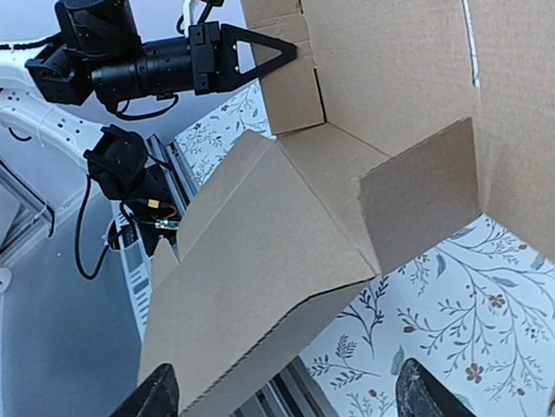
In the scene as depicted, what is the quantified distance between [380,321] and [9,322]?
0.671m

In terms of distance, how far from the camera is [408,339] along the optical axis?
1.072ft

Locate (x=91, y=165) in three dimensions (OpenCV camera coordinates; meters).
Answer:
(-0.258, -0.056, 0.470)

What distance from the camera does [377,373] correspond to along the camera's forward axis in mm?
319

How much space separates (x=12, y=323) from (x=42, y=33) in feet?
1.759

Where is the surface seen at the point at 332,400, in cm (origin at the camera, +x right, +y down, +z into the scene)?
(5.1, 18.2, 32.0)

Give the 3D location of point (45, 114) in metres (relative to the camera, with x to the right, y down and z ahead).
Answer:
(-0.334, -0.130, 0.452)

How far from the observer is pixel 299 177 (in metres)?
0.285

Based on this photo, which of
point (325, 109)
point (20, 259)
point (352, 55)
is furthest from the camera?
point (20, 259)

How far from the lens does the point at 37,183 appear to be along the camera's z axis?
67.3 cm

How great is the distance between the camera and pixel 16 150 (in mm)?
612

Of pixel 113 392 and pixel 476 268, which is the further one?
pixel 113 392

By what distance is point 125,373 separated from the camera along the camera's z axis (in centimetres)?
41.8

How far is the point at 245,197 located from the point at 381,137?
141mm

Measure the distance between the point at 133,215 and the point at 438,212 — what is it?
0.510m

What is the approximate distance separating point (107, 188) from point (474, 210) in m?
0.472

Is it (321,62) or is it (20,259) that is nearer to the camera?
(321,62)

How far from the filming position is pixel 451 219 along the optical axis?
15.8 cm

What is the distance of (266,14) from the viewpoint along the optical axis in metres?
0.336

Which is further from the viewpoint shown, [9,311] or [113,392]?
[9,311]

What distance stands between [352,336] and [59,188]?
2.184 ft

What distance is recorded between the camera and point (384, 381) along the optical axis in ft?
1.023

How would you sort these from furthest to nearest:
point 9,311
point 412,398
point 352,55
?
point 9,311, point 352,55, point 412,398
